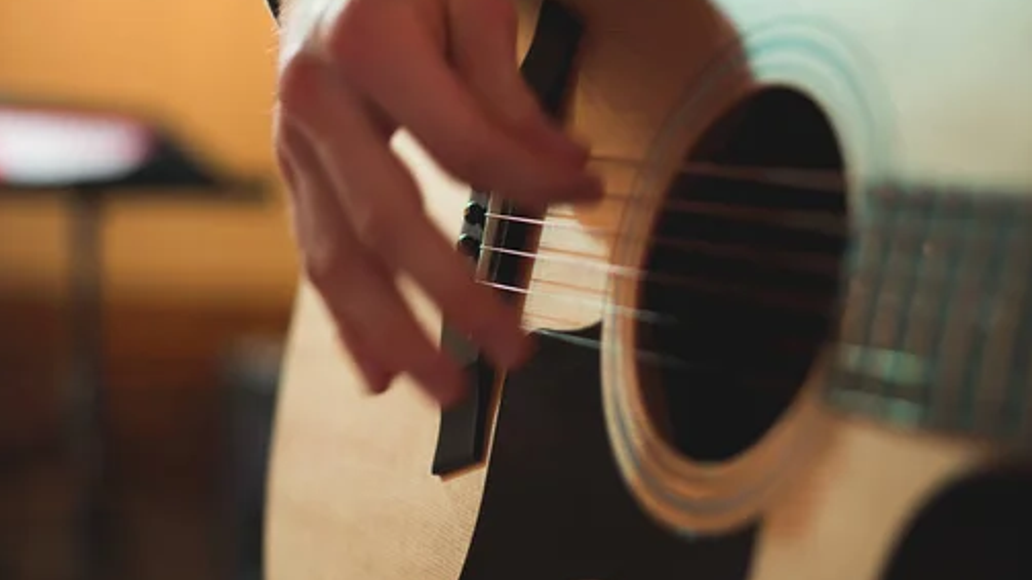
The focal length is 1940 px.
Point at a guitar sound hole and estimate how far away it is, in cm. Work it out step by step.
Pixel: (743, 277)
Edges: (698, 458), (788, 93)
Size in the image = sqrt((788 - 698)^2 + (458 - 93)^2) = 376 px
Actual size ≈ 10.1 cm
Distance from the camera = focal length * actual size / size in the image = 1940 * 10.1 / 376 = 52.1 cm
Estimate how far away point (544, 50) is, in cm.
58.2
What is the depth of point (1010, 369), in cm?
39.7
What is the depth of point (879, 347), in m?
0.425
